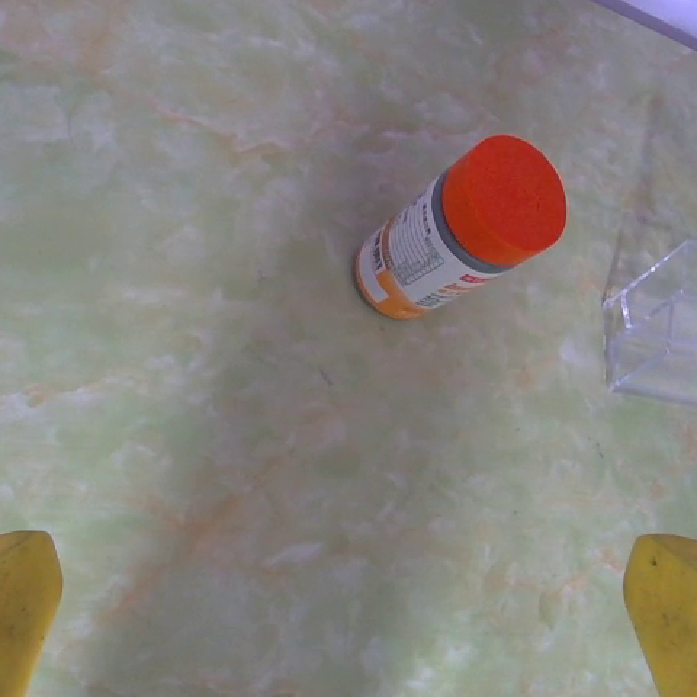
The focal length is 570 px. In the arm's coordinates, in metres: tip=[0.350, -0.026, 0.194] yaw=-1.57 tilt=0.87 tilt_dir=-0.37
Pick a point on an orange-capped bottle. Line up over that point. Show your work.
Orange-capped bottle: at (494, 211)
Where the gripper would land: (184, 514)
Error right in the picture ≈ 0.095 m
Error up in the picture ≈ 0.118 m
Picture right, in the arm's axes = (cos(yaw), sin(yaw)) = (cos(-1.57), sin(-1.57)) = (0.001, -1.000)
Picture up, in the arm's axes = (-sin(yaw), cos(yaw)) = (1.000, 0.001)
Move = error right × picture right + error up × picture up = 0.095 × (0.001, -1.000) + 0.118 × (1.000, 0.001) = (0.118, -0.095) m
New position = tip + move = (0.350, -0.026) + (0.118, -0.095) = (0.468, -0.121) m
Length of the move = √(0.118² + (-0.095)²) = 0.151 m
Already lined up (within 0.02 m)? 0.151 ≥ 0.02, so no
